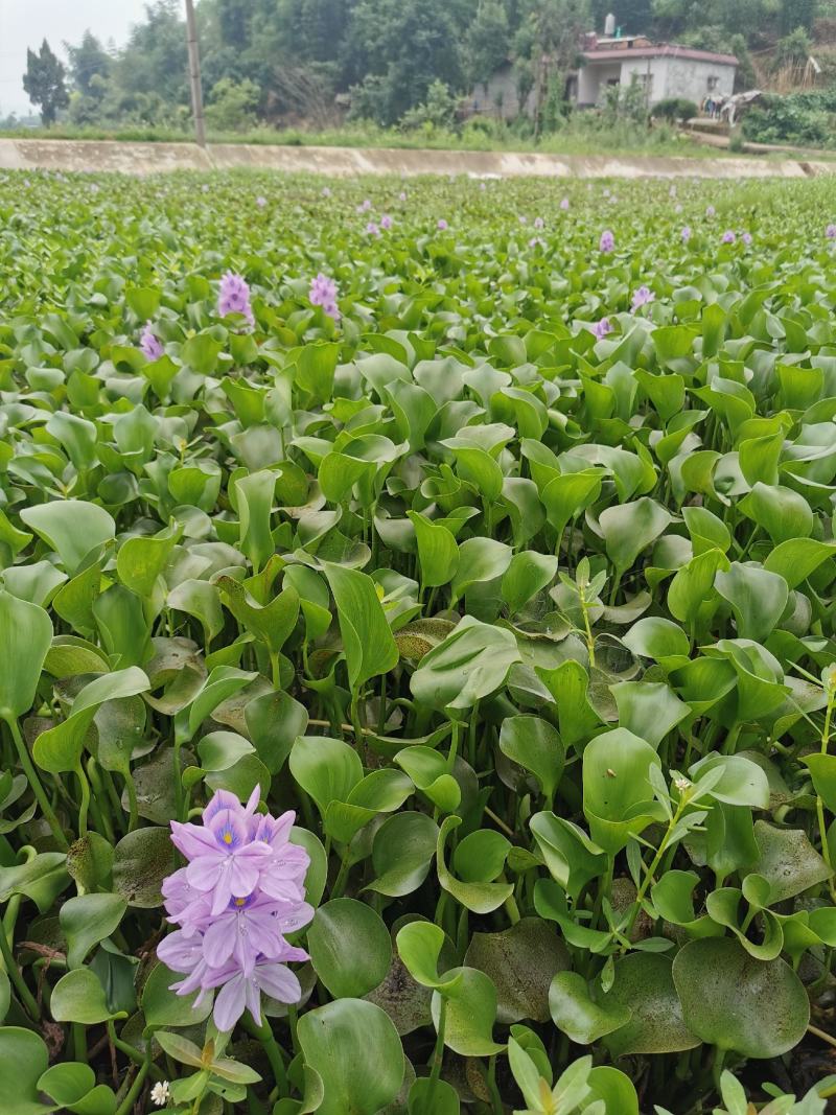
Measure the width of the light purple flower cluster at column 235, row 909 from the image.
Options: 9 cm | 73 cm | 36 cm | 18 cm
9 cm

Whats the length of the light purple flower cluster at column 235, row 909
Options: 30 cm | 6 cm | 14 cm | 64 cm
14 cm

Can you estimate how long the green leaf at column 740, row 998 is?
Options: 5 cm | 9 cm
9 cm

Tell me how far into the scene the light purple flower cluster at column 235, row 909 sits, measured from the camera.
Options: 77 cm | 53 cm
77 cm

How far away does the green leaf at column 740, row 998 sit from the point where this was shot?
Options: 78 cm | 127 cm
78 cm

